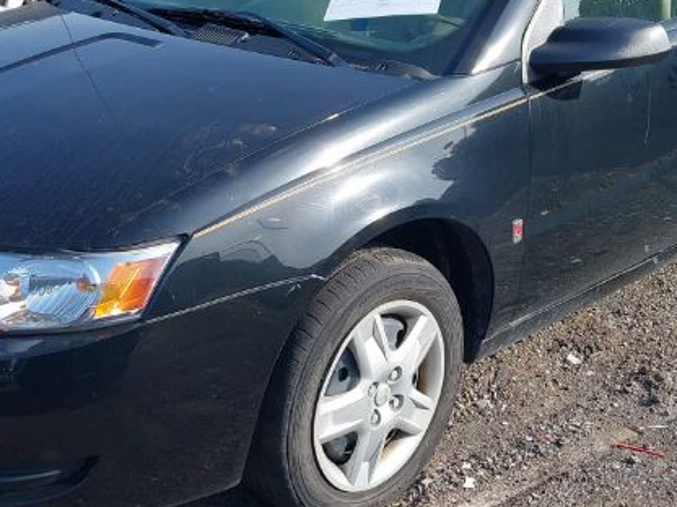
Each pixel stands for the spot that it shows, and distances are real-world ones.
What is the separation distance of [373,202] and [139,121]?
2.09ft

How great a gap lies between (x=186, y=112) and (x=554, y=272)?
4.27ft

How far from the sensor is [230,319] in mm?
2766

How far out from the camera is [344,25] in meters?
3.60

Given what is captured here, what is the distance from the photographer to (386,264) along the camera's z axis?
3.10 meters

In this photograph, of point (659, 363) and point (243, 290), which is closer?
point (243, 290)

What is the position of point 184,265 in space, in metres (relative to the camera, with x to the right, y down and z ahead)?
(-0.35, 0.03, 2.69)

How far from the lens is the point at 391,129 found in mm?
3126

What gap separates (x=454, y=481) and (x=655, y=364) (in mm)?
1158

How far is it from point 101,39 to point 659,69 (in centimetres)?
179

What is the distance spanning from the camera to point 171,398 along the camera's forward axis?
8.97ft

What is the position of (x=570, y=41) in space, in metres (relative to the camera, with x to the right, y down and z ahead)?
(0.67, -0.61, 3.48)

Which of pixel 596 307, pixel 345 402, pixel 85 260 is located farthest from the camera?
pixel 596 307

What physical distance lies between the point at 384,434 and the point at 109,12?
1.75 metres

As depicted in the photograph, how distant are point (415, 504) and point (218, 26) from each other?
1558mm

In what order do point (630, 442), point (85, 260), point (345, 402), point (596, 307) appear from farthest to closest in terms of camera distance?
1. point (596, 307)
2. point (630, 442)
3. point (345, 402)
4. point (85, 260)

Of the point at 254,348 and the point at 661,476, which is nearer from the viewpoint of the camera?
the point at 254,348

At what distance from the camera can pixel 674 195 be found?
13.6 feet

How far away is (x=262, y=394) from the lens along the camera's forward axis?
290 cm

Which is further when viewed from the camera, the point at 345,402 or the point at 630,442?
the point at 630,442

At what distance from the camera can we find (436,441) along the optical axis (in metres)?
3.45

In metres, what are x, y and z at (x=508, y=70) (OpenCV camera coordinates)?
(0.48, -0.52, 3.42)

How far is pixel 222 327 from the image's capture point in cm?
276
